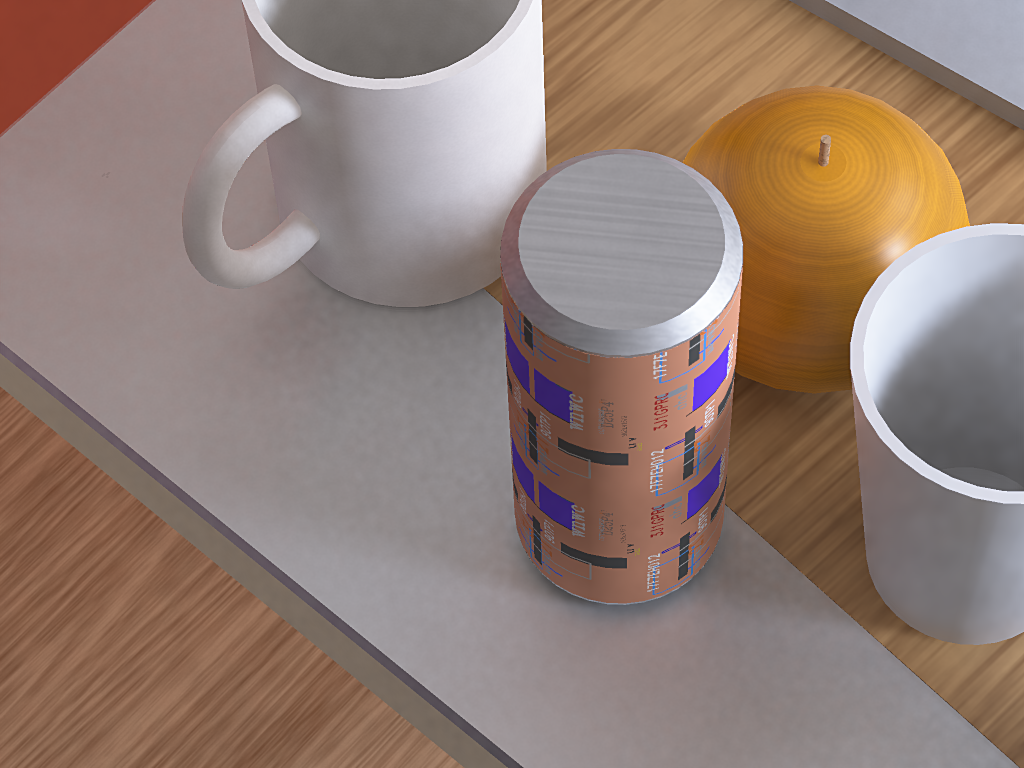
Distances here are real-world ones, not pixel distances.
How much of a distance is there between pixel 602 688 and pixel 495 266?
4.79 inches

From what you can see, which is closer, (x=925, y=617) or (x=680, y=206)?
(x=680, y=206)

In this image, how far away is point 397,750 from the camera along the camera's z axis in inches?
61.21

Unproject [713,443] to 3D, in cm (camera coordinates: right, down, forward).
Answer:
(4.7, 1.4, 71.8)

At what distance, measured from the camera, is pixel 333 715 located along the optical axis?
1565 millimetres

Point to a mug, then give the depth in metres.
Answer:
[380,148], 0.752 metres

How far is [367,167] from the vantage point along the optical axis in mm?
761

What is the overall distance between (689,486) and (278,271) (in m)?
0.135

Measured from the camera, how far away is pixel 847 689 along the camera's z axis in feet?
2.501

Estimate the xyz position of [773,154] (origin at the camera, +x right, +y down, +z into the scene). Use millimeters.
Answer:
(64, -56, 755)

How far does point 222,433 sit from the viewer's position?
31.57 inches

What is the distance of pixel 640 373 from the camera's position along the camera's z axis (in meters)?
0.667

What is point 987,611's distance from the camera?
74.3 cm

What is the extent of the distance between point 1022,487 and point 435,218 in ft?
0.538

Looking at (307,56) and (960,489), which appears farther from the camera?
(307,56)

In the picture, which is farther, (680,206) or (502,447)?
(502,447)

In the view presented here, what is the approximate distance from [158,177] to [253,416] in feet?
0.263

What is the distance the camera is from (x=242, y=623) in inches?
62.65
